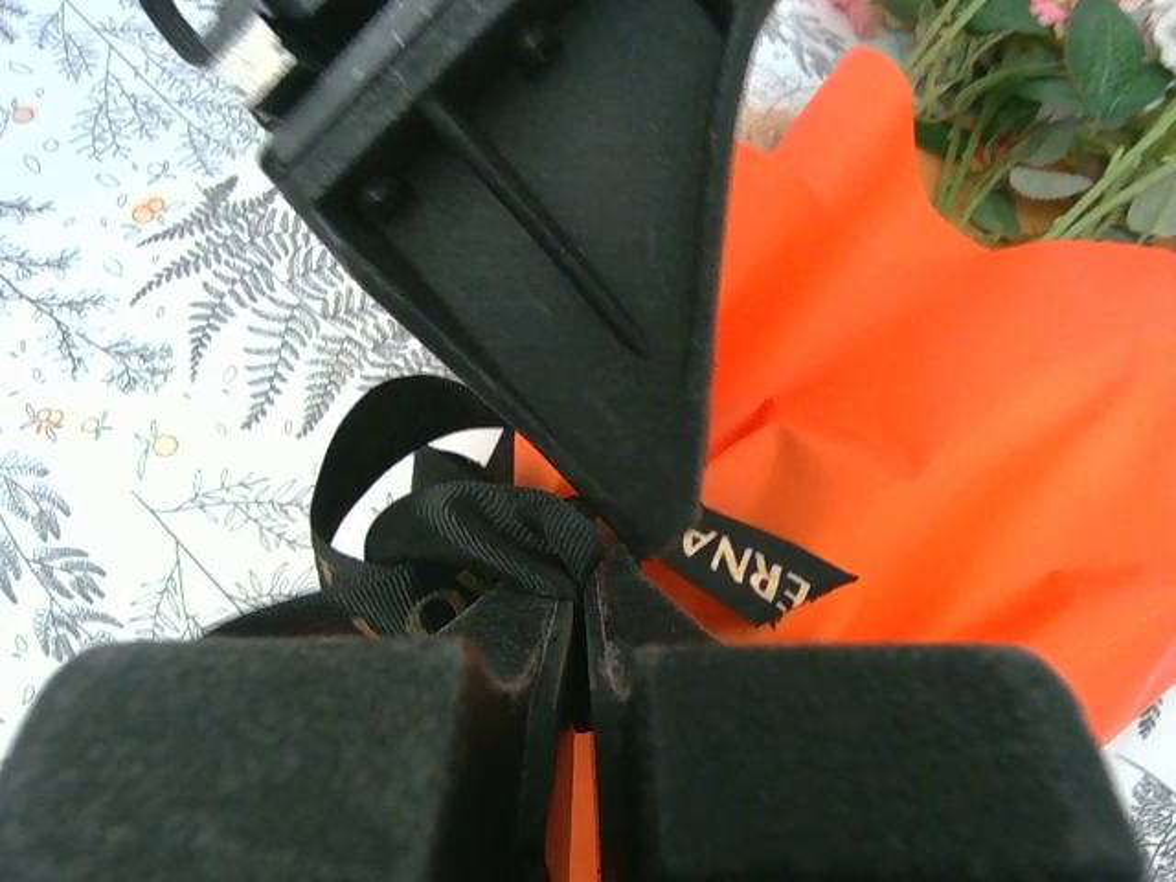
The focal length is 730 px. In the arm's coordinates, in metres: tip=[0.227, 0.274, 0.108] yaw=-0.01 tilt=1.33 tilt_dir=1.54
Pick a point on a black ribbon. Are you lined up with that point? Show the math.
Black ribbon: pixel (469, 533)
Going straight down, the gripper lands at: (583, 531)
Error right in the picture ~ -0.020 m
Error up in the picture ~ -0.009 m
Picture right, in the arm's axes = (cos(yaw), sin(yaw)) = (cos(-0.01), sin(-0.01)) = (1.000, -0.010)
Picture up, in the arm's axes = (-sin(yaw), cos(yaw)) = (0.010, 1.000)
Move = error right * picture right + error up * picture up = -0.020 * (1.000, -0.010) + (-0.009) * (0.010, 1.000) = (-0.020, -0.009) m
New position = tip + move = (0.227, 0.274) + (-0.020, -0.009) = (0.207, 0.265) m
Length of the move = sqrt((-0.020)**2 + (-0.009)**2) = 0.022 m
Lined up (within 0.02 m)? 0.022 >= 0.02, so no
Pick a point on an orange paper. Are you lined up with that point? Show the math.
Orange paper: pixel (919, 423)
Going straight down, the gripper lands at: (583, 531)
Error right in the picture ~ 0.101 m
Error up in the picture ~ 0.048 m
Picture right, in the arm's axes = (cos(yaw), sin(yaw)) = (cos(-0.01), sin(-0.01)) = (1.000, -0.010)
Picture up, in the arm's axes = (-sin(yaw), cos(yaw)) = (0.010, 1.000)
Move = error right * picture right + error up * picture up = 0.101 * (1.000, -0.010) + 0.048 * (0.010, 1.000) = (0.101, 0.047) m
New position = tip + move = (0.227, 0.274) + (0.101, 0.047) = (0.328, 0.321) m
Length of the move = sqrt(0.101**2 + 0.047**2) = 0.111 m
Lined up (within 0.02 m)? 0.111 >= 0.02, so no
